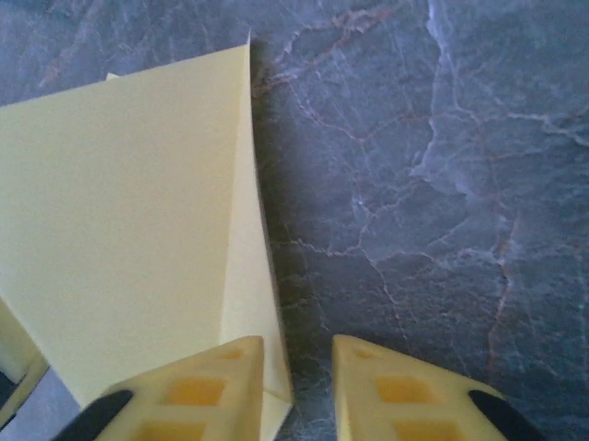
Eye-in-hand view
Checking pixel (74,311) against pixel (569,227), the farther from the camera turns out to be pixel (74,311).
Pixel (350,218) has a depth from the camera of 9.3 cm.
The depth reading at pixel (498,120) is 7.0 cm.
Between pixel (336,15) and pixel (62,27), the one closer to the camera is pixel (336,15).
